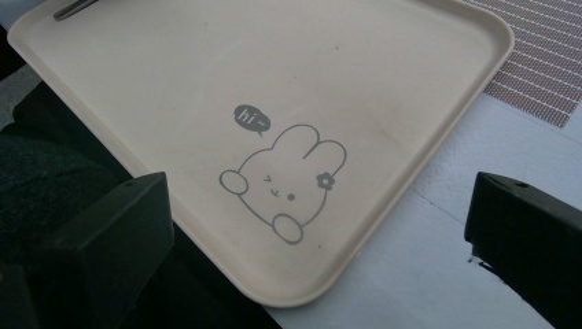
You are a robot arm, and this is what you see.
Input: Can you tell me whether pixel (367, 14) or the rabbit drawing at pixel (286, 181) is closer to the camera?
Output: rabbit drawing at pixel (286, 181)
Input: how far between the rabbit drawing at pixel (286, 181) and pixel (422, 18)
[metres] A rough figure will do. Number only.
Output: 0.18
Input: does the camera sit more than 0.3 m from pixel (43, 222)
Output: no
Input: Depth of pixel (379, 76) from the viewer (metres)? A rough figure will do. Number only.
Output: 0.22
Input: If I'm looking through this camera, how far away is pixel (422, 18) (metres)? A rough figure will do. Number only.
Output: 0.25
Input: Tell me the distance from the camera to pixel (401, 69). [metres] A rough figure will do. Number only.
Output: 0.22
Input: what is distance of pixel (354, 215) to the camera
[metres] A rough figure will do. Number only.
Output: 0.18
